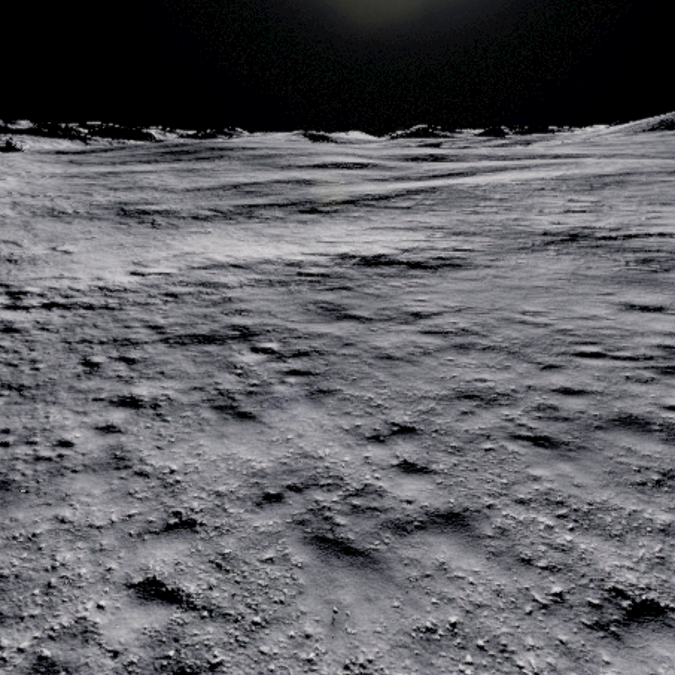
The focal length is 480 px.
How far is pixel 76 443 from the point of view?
908cm

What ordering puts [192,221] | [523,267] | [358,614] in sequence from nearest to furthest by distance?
[358,614], [523,267], [192,221]

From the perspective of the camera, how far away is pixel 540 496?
749 cm

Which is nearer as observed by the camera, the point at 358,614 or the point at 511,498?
the point at 358,614

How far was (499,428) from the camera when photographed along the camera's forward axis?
9084 mm

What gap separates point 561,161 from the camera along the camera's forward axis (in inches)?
2239

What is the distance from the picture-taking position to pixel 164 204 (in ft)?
128

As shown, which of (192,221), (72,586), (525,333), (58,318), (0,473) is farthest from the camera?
(192,221)

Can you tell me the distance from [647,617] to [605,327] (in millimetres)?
8482

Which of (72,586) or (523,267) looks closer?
(72,586)

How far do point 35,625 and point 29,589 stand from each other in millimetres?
593

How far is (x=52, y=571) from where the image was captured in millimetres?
6516

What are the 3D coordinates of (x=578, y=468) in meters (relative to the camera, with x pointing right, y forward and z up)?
(3.78, 8.02, -2.00)

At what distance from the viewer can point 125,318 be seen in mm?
15410

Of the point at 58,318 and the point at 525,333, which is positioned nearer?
the point at 525,333

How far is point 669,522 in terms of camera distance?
6995 millimetres

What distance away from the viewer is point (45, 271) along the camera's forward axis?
839 inches

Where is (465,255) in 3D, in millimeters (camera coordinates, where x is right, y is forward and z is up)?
(5522, 20723, 3655)

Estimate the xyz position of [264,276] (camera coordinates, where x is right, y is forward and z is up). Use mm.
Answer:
(-3095, 19721, 2642)

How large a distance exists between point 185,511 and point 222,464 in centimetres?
113

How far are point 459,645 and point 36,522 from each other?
20.0ft

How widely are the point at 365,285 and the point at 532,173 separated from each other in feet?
115

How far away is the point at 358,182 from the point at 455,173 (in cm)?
1159
